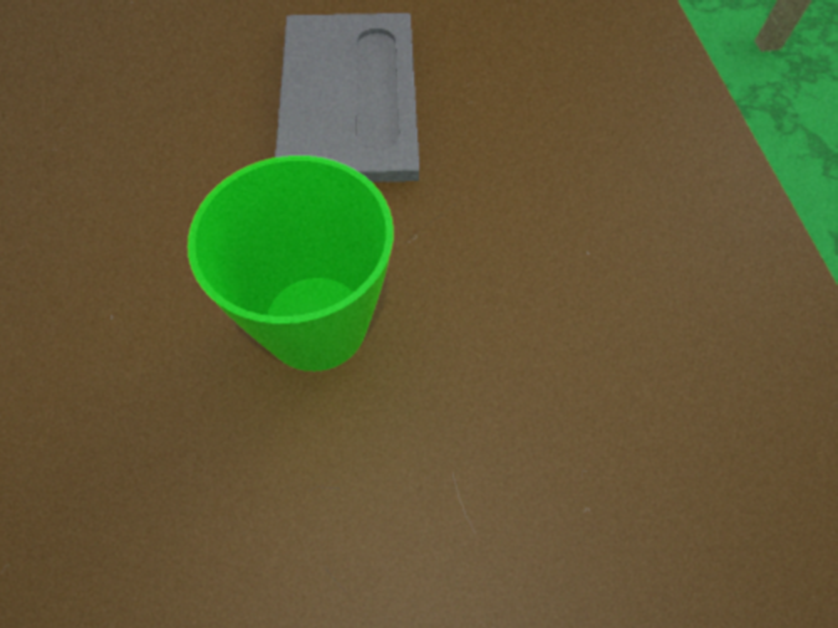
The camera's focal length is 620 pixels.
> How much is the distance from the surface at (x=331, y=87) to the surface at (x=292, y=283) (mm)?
Around 139mm
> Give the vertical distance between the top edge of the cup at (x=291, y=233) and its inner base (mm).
Around 73mm
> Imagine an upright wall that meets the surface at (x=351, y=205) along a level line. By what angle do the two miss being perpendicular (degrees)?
Around 80°
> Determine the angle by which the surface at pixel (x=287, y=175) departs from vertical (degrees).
Around 8°
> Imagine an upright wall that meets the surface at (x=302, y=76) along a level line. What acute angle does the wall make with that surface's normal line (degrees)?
Around 0°
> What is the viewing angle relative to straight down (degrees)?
Around 28°
